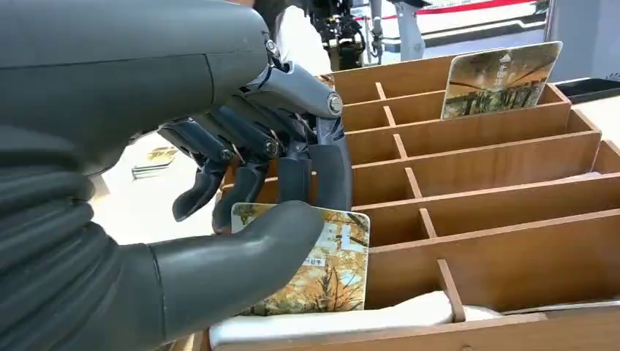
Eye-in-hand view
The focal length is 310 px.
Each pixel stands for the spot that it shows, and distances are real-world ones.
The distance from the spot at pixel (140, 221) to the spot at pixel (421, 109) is 31.9 centimeters.
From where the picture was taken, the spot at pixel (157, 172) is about 47.3 centimeters away.
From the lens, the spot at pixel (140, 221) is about 35.3 centimeters away.
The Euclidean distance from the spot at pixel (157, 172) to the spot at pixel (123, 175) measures 4.6 centimeters.
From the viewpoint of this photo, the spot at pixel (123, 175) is 44.5 centimeters away.
